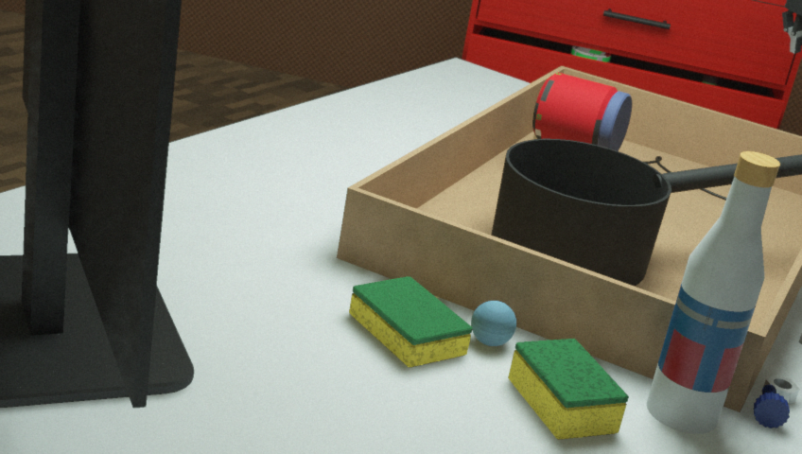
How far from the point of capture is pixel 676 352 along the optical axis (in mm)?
959

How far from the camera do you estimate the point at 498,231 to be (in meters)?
1.213

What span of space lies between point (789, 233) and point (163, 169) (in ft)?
3.134

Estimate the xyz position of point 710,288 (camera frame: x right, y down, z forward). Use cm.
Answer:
(24.0, 4.7, 92.5)

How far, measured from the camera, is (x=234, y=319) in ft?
3.354

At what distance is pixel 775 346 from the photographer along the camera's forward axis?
114.1 cm

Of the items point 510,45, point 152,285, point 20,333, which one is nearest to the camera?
point 152,285

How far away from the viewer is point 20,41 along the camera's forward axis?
146.22 inches

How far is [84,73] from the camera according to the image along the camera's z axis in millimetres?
830

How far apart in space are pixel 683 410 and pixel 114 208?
49.0cm

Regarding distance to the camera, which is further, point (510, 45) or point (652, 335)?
point (510, 45)

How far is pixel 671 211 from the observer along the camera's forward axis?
55.39 inches

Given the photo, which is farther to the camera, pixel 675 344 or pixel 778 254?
pixel 778 254

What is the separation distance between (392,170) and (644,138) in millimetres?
530

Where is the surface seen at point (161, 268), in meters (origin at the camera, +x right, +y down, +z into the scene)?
(-0.217, 0.037, 1.084)

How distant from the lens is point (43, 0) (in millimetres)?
820

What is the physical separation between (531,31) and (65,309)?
1508mm
